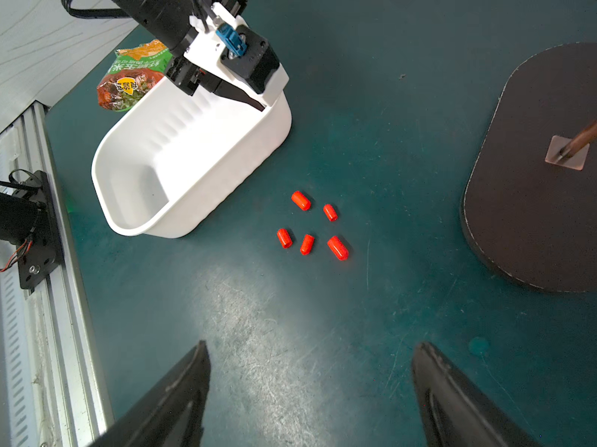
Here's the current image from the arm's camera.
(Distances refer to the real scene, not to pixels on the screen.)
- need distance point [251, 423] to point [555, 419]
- 0.243 m
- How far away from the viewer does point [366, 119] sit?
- 0.304 m
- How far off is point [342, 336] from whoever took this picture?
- 0.240 m
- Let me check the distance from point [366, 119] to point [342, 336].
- 0.232 m
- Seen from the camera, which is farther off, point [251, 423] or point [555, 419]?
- point [251, 423]
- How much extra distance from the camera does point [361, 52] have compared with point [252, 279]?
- 0.051 m
